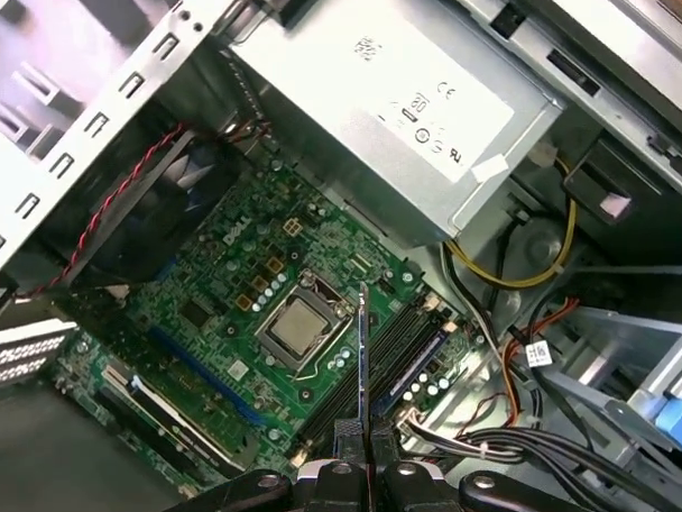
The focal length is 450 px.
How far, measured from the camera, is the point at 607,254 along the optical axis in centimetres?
33.1

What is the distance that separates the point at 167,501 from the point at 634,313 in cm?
33.6

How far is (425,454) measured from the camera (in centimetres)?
28.5

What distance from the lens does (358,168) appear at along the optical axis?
0.22 metres

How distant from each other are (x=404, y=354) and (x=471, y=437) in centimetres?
7.5

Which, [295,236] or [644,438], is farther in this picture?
[295,236]

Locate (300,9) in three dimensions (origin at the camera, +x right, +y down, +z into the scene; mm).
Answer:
(-19, -111, 202)

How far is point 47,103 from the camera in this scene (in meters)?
0.33

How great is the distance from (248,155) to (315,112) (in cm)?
13.7

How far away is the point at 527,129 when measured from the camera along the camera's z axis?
0.660 ft

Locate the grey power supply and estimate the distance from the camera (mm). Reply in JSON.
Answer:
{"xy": [396, 113], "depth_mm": 201}

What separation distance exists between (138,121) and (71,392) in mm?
242

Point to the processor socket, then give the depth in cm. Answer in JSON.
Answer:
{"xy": [301, 325], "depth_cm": 33.3}

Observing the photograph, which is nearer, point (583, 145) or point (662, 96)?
point (662, 96)

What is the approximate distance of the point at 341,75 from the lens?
20.2 cm

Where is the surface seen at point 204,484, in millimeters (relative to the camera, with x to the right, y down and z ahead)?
(-104, 174, 333)

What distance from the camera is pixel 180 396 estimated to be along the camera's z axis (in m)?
0.28

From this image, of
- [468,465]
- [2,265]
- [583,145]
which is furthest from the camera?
[468,465]

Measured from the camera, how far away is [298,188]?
0.34 meters
